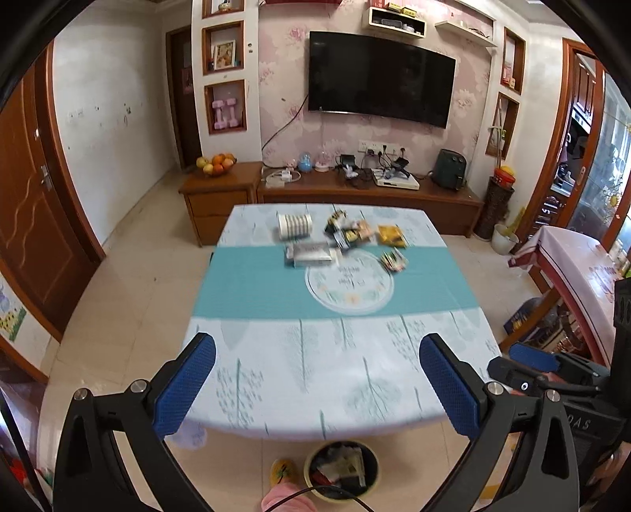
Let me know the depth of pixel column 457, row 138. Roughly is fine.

1583 mm

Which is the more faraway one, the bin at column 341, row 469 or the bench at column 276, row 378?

the bin

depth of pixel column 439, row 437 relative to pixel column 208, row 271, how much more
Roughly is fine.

209 mm

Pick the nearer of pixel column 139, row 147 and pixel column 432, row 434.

pixel column 432, row 434

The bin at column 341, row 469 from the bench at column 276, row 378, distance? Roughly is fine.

530 mm

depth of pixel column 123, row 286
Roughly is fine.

1325 mm

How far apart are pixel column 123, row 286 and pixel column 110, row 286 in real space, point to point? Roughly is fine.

147 mm

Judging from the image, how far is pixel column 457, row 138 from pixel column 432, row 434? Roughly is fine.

2104 mm

